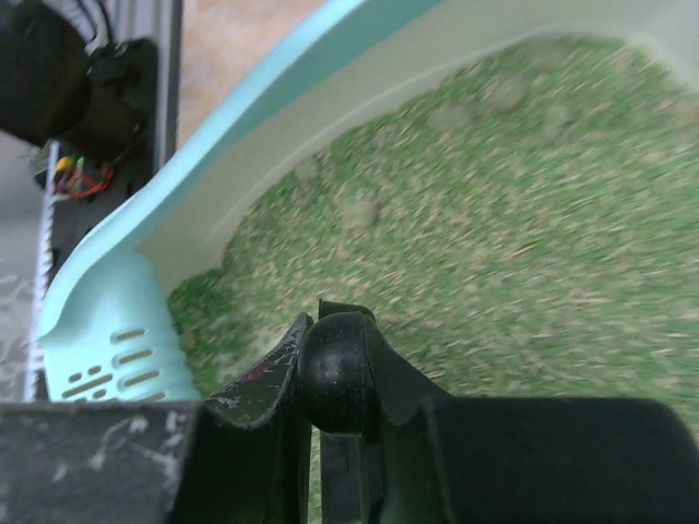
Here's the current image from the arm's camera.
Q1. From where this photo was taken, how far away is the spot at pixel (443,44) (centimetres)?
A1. It's about 27.8 cm away.

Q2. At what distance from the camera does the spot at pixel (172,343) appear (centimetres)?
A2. 25.3 cm.

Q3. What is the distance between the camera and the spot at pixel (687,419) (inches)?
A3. Maybe 9.8 in.

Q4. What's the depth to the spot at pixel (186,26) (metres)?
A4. Maybe 0.406 m.

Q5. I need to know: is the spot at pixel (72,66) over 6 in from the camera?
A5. yes

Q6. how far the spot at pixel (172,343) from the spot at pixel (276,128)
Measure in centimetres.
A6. 14.6 cm

